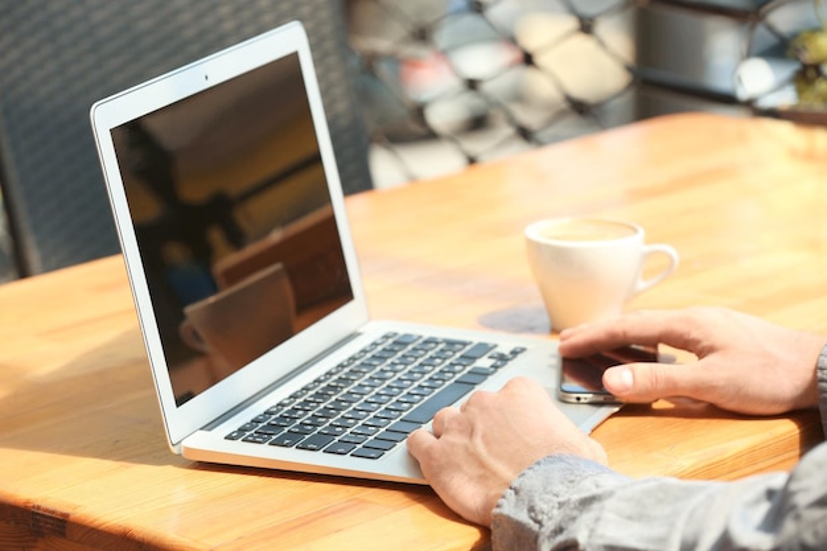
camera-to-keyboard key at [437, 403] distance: 4.6 feet
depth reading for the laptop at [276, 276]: 4.9 feet
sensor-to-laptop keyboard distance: 4.6 feet
